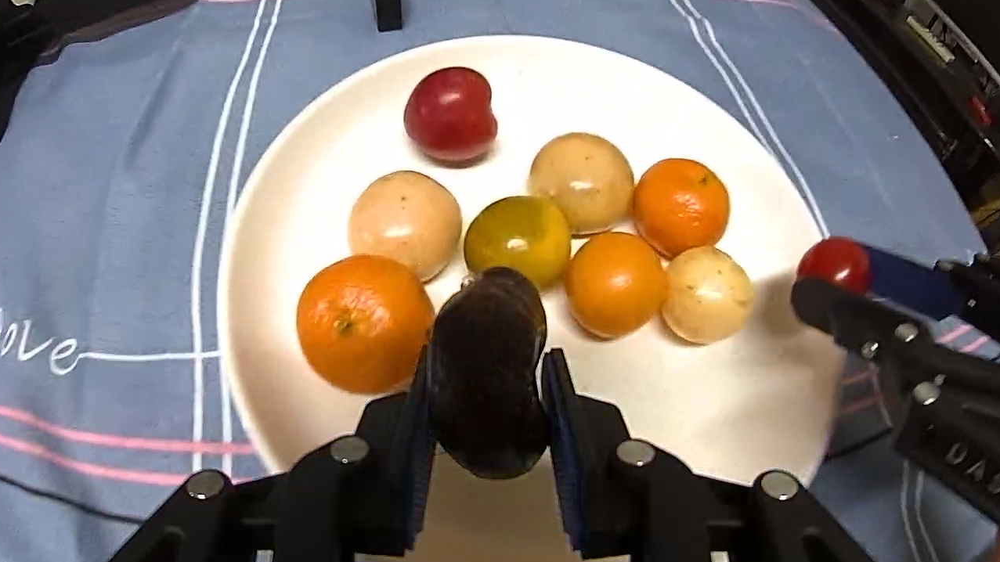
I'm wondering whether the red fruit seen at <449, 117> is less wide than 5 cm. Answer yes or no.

yes

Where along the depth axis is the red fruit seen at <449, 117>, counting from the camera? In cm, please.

It's about 19.7 cm away.

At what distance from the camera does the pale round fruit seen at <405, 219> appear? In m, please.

It's about 0.170 m away.

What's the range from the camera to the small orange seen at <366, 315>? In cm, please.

About 13.8 cm from the camera.

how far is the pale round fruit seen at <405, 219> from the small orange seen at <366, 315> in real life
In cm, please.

4.4 cm

